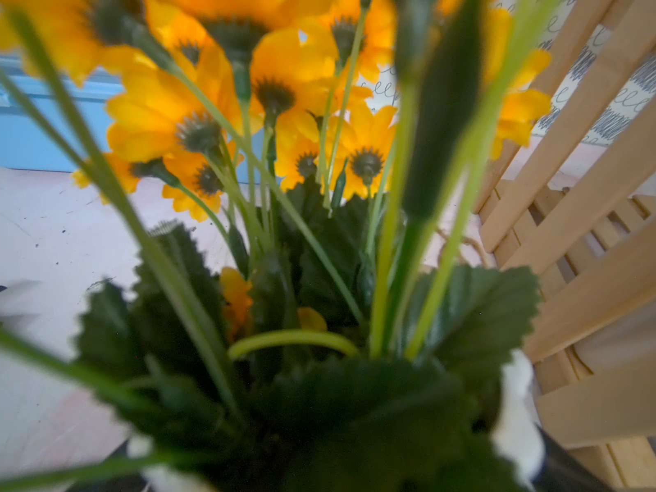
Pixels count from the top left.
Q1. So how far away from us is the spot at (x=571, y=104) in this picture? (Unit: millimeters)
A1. Somewhere near 136 mm.

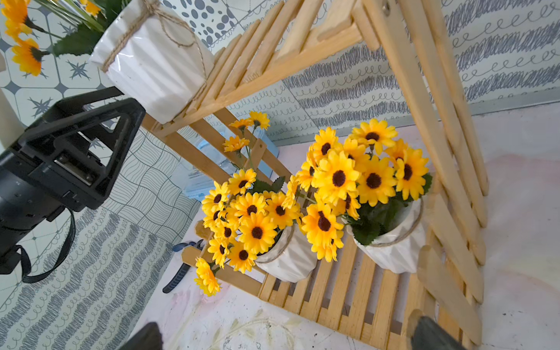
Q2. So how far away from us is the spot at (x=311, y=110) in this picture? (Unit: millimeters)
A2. Somewhere near 571 mm.

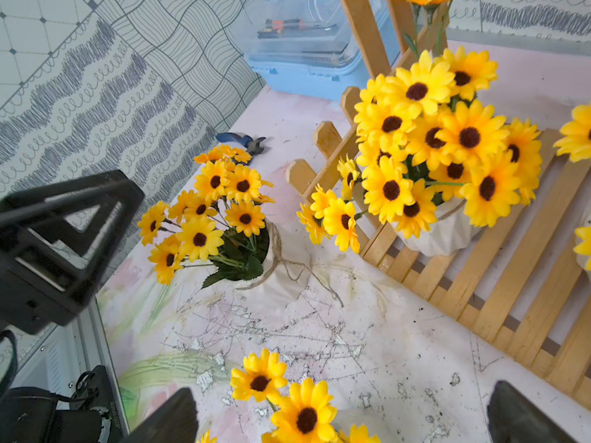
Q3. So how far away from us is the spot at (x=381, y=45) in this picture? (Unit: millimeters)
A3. Somewhere near 238 mm.

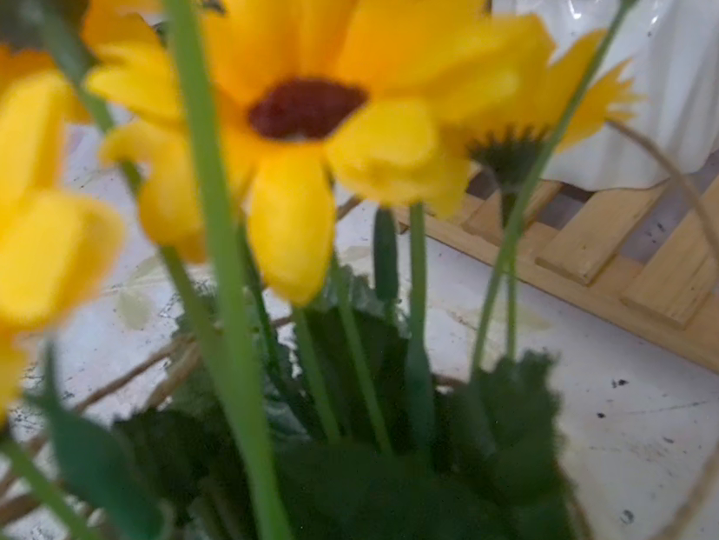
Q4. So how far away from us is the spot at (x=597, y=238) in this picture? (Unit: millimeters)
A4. Somewhere near 211 mm.

